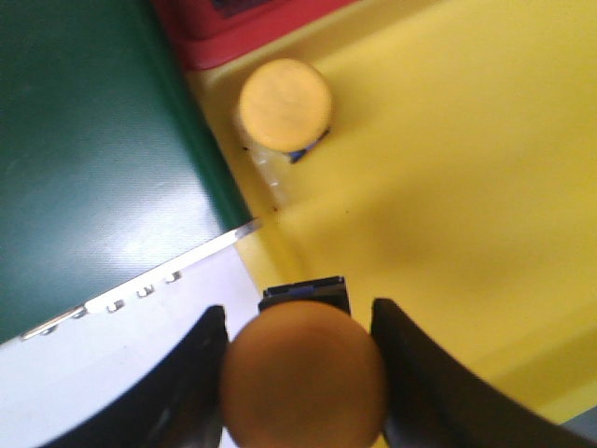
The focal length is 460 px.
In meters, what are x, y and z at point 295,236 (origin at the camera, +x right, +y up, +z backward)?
(-0.004, -0.012, -0.254)

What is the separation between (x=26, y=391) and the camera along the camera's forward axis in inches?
9.82

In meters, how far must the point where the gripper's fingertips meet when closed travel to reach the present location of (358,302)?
0.148

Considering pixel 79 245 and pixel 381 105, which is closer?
pixel 79 245

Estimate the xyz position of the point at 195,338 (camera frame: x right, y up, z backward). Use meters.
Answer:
(-0.022, -0.026, -0.095)

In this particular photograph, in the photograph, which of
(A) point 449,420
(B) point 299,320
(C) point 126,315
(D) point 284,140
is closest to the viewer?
(A) point 449,420

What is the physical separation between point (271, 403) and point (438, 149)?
0.674ft

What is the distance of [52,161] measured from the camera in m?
0.182

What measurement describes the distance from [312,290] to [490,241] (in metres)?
0.183

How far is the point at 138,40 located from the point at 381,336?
0.503ft

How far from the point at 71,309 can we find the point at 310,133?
11.9cm

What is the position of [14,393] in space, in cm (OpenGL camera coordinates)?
(-15.6, -9.7, -25.0)

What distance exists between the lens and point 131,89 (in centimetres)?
18.2

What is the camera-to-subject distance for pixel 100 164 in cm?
18.3

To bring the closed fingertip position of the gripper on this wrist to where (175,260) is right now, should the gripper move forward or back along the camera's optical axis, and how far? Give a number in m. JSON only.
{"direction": "forward", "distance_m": 0.068}

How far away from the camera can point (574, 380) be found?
0.253 m

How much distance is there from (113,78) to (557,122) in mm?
234

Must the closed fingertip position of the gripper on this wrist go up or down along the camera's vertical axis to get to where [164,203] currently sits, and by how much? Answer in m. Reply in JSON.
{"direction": "up", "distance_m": 0.036}

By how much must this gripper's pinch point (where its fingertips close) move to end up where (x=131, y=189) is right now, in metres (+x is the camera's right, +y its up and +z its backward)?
(-0.069, 0.042, -0.066)

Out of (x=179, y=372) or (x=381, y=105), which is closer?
(x=179, y=372)

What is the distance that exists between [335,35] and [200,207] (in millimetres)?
124

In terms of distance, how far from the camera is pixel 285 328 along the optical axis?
0.094 metres

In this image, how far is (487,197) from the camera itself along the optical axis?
0.263m

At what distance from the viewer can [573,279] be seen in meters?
0.268

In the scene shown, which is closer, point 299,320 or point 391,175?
point 299,320

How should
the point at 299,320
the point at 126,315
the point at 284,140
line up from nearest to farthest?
the point at 299,320, the point at 284,140, the point at 126,315

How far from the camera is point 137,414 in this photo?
7.0cm
